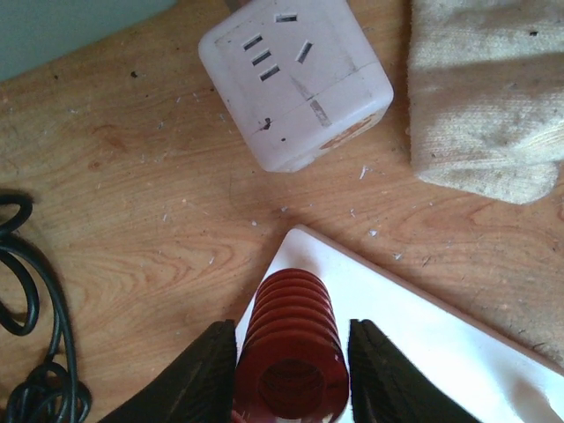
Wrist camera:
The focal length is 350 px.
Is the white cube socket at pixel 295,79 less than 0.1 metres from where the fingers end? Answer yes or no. yes
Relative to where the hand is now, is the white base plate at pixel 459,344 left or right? Right!
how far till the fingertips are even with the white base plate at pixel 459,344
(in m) I'd say 0.050 metres.
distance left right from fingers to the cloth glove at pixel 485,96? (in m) Just about 0.072 metres to the right.
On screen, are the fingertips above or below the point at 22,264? The fingertips appear below the point at 22,264 in the image.
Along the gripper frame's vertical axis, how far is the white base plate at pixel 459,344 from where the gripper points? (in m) Move the gripper 0.055 metres down.
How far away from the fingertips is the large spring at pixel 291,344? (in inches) Around 0.5 inches, I'd say.
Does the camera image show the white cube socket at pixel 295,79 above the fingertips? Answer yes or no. Yes.
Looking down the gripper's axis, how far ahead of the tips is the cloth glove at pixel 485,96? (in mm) Approximately 62 millimetres.
